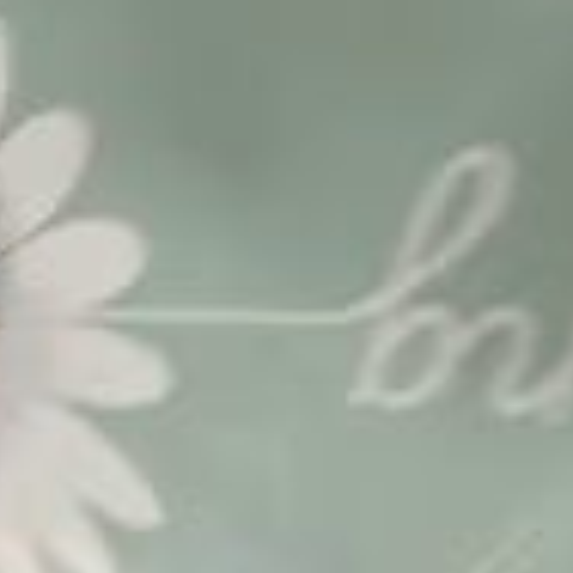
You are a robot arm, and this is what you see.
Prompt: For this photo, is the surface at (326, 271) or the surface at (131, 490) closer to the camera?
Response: The surface at (326, 271)

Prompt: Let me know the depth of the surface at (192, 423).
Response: 23.6 cm

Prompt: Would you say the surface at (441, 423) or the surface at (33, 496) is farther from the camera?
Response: The surface at (33, 496)

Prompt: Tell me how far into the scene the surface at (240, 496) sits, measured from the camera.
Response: 23.5 cm

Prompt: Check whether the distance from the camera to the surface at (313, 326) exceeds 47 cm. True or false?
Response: False

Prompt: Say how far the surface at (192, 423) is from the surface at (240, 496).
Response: 1.5 cm

